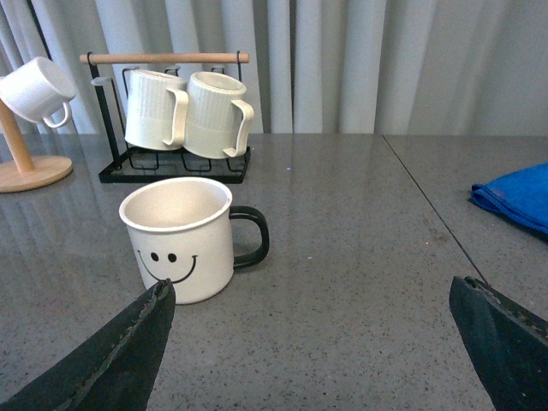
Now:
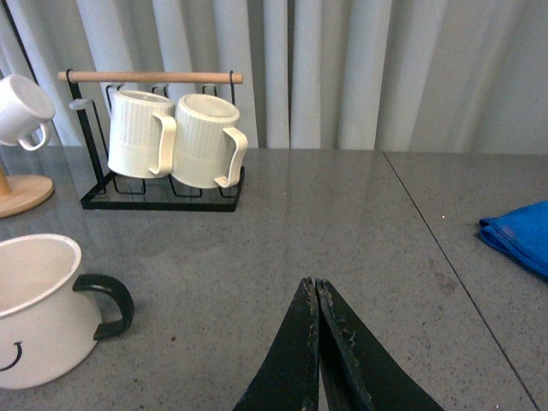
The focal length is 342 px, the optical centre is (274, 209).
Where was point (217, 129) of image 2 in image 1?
[226, 101]
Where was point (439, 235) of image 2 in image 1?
[434, 200]
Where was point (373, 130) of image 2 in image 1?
[373, 114]
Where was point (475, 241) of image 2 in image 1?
[468, 204]
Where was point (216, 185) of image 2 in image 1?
[224, 155]
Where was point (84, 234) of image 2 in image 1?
[103, 201]
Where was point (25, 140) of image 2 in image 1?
[48, 119]
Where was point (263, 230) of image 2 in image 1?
[268, 197]
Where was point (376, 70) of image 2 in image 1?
[374, 56]
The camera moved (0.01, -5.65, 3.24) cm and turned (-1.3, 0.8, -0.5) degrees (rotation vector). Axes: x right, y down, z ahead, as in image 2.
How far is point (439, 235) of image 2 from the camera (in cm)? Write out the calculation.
In image 1: (434, 200)
Lens distortion: small
Without the rotation = (434, 200) rotated by (1.3, -0.8, 0.5) degrees = (428, 194)
Shift in y = 194 - 235 = -41 px
Pixels from centre = 194 - 209 = -15 px
Depth = (focal length * move down - pixels from centre * move ahead) / shift = (342 * (-5.65) - (-15) * 3.24) / (-41) = (-1932.3 - (-48.6)) / (-41) = -1883.7 / (-41) = 45.9 cm
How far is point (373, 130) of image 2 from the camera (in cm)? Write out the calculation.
In image 1: (373, 114)
Lens distortion: small
Without the rotation = (373, 114) rotated by (1.3, -0.8, 0.5) degrees = (369, 107)
Shift in y = 107 - 130 = -23 px
Pixels from centre = 107 - 209 = -102 px
Depth = (focal length * move down - pixels from centre * move ahead) / shift = (342 * (-5.65) - (-102) * 3.24) / (-23) = (-1932.3 - (-330.48)) / (-23) = -1601.82 / (-23) = 69.6 cm
